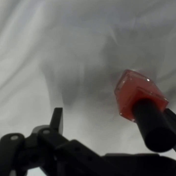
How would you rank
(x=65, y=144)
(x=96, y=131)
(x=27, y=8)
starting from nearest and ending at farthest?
1. (x=65, y=144)
2. (x=27, y=8)
3. (x=96, y=131)

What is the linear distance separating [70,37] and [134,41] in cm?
5.4

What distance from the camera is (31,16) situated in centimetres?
14.8

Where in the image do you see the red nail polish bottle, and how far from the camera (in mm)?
(137,90), 128 mm

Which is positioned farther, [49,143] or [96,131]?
[96,131]

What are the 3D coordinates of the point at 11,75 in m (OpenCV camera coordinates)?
(-0.074, -0.013, 0.170)

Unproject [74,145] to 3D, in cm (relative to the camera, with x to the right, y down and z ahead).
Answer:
(-0.7, 3.0, 9.4)

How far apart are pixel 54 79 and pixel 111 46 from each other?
0.06m

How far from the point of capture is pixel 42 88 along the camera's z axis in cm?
17.5

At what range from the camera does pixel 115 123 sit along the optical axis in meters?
0.19

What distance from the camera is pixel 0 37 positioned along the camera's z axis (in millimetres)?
156

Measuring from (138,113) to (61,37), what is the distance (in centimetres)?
8.9

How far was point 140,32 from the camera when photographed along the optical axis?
15.0 centimetres

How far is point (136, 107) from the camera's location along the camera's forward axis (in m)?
0.13

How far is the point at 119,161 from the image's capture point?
92 millimetres

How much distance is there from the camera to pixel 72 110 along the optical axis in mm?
183

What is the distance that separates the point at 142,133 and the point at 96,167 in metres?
0.04

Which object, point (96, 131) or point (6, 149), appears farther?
point (96, 131)
